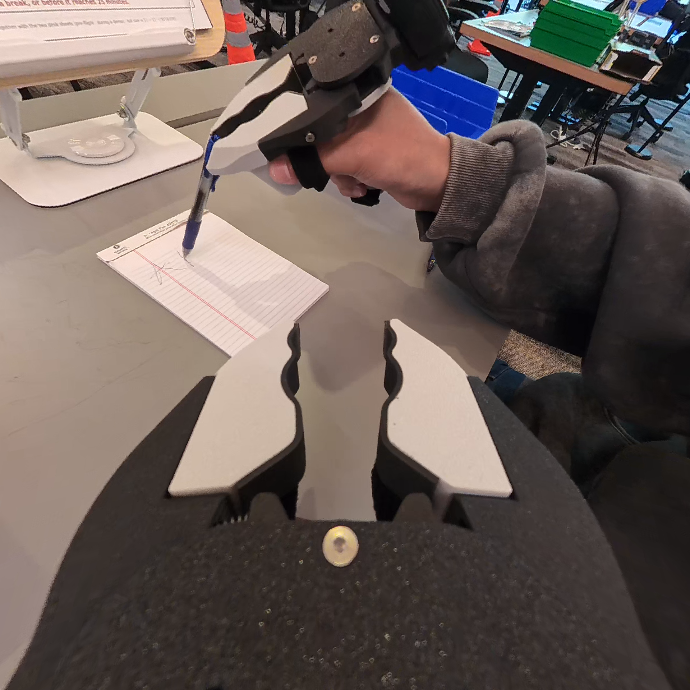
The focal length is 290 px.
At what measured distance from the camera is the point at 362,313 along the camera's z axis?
312mm

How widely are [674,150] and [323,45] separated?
15.898 ft

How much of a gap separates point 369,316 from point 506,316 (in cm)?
14.5

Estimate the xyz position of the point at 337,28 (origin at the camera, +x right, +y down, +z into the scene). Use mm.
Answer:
(-4, -202, 185)

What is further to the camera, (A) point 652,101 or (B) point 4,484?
(A) point 652,101

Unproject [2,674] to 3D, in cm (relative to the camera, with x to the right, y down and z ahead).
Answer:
(-17.5, 16.8, 14.8)

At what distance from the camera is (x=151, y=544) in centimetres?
5.3

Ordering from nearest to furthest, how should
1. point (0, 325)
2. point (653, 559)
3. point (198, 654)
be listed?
point (198, 654)
point (653, 559)
point (0, 325)

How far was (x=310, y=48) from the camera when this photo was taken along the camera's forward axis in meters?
0.191

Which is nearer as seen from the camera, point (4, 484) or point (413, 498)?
point (413, 498)

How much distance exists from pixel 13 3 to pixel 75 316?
0.821 ft

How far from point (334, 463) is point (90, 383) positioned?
205 mm

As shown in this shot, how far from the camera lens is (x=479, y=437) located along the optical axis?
0.072 metres

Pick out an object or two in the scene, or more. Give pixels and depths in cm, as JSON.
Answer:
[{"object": "grey table", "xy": [74, 373], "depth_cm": 23.3}, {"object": "blue pen", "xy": [196, 220], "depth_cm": 26.7}, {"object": "scribble", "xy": [165, 267], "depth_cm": 30.3}, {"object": "white document stand", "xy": [93, 156], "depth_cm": 37.3}, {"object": "white lined notepad", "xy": [224, 287], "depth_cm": 30.0}]

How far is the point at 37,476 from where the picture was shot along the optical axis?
0.194 meters

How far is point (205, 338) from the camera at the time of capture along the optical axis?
0.880 ft

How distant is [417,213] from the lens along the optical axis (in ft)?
0.886

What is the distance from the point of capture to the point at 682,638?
183 millimetres
